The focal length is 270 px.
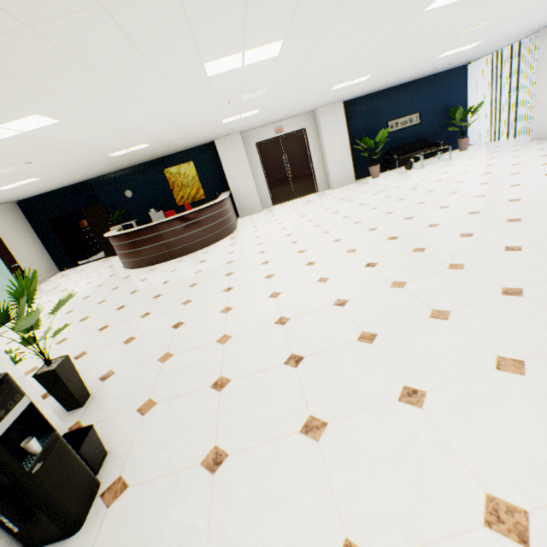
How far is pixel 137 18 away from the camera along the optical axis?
203 centimetres

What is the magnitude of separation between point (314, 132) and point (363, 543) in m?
11.8

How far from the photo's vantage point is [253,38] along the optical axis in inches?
116

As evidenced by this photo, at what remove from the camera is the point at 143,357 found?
350cm

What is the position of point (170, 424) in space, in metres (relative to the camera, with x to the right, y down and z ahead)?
(-0.90, 1.31, 2.38)

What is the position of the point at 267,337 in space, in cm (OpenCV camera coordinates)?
(-6, 73, 315)

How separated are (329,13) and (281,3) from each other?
0.78 meters

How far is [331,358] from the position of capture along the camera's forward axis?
8.39 feet

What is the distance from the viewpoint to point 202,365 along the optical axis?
3006 mm

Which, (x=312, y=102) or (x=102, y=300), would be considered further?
(x=312, y=102)

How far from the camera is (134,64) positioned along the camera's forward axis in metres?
2.71

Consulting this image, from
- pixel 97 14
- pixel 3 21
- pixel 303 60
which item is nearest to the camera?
pixel 3 21

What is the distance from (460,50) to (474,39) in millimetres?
993

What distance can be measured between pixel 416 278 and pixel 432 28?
4374mm

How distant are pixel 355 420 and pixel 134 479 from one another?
166cm

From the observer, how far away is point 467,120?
11.3 meters

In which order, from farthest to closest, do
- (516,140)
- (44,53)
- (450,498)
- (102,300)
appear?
(516,140) → (102,300) → (44,53) → (450,498)

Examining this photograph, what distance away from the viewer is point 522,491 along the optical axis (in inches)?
53.7

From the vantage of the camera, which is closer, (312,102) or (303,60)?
(303,60)

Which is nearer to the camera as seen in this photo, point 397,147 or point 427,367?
point 427,367

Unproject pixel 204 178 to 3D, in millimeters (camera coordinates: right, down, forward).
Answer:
(-2748, -3806, 10922)

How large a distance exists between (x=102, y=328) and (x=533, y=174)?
904 cm

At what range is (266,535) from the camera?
1.49m
